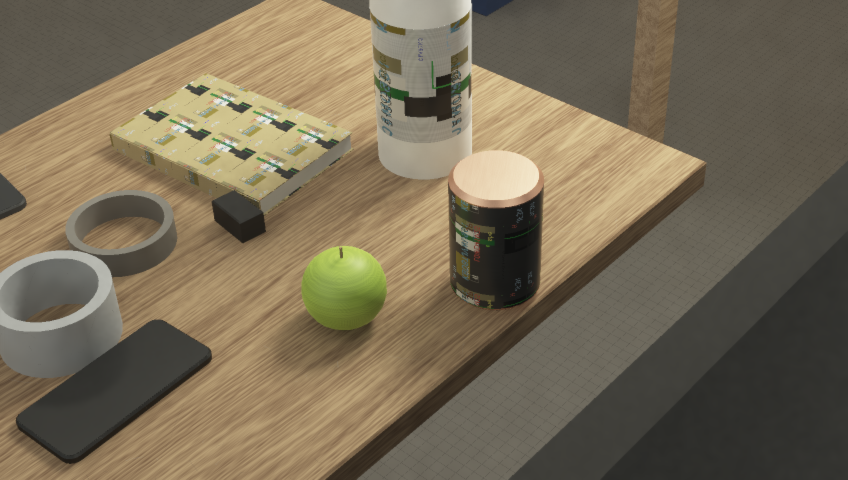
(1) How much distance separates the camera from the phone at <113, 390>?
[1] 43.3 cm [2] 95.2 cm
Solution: [2] 95.2 cm
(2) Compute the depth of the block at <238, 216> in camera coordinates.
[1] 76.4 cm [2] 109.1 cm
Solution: [2] 109.1 cm
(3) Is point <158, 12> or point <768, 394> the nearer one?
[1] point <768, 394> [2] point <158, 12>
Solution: [1] point <768, 394>
